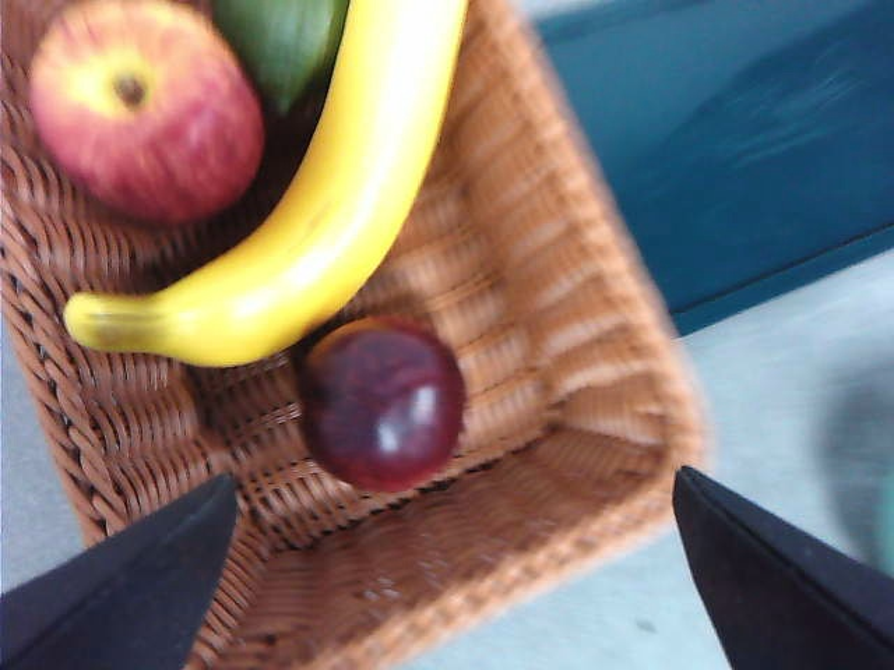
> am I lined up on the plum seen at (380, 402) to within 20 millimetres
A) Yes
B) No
B
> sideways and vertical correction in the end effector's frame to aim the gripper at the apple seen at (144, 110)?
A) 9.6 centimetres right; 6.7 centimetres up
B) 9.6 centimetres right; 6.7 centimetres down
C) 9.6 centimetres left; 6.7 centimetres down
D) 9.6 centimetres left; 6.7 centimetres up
D
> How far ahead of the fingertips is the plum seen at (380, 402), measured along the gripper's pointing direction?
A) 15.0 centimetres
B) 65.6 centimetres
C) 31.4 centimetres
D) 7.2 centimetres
D
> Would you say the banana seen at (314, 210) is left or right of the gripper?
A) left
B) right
A
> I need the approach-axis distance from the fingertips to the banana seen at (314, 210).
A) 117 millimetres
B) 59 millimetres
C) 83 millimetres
A
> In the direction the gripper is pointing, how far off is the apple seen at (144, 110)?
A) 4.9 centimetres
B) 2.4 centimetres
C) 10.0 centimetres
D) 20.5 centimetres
C
